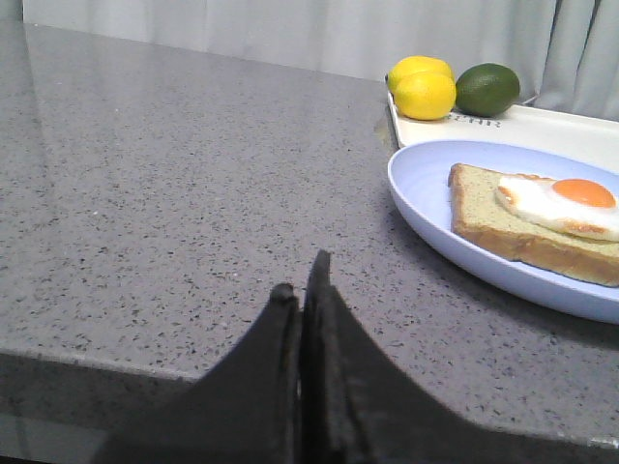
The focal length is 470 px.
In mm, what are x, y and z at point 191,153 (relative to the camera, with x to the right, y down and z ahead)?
(-97, -47, 386)

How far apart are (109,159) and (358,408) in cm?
33.1

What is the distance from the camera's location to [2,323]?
197mm

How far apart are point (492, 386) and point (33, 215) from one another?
0.836 ft

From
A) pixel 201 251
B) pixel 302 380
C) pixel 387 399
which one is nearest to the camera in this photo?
pixel 387 399

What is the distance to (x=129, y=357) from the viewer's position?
190mm

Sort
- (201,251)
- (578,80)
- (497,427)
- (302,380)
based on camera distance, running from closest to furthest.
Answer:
(302,380) < (497,427) < (201,251) < (578,80)

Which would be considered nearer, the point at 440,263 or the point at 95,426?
the point at 95,426

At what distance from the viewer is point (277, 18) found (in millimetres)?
722

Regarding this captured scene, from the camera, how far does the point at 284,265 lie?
0.26 m

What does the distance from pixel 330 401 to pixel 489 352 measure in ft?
0.57

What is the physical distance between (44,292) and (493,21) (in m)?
0.70

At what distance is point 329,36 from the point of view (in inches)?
28.85

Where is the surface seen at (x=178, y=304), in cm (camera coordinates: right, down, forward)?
(-6.1, 4.4, 22.1)

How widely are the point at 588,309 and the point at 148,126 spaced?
362 millimetres

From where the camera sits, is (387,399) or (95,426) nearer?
(387,399)

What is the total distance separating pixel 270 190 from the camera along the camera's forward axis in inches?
13.49

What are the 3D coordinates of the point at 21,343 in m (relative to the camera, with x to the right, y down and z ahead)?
(-0.114, 0.053, 0.189)

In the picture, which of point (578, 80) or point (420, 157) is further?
point (578, 80)

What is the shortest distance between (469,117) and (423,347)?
45.7 cm

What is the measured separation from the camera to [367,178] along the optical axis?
1.282 ft

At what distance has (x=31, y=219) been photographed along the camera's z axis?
26.8 centimetres

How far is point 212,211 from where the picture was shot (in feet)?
1.00
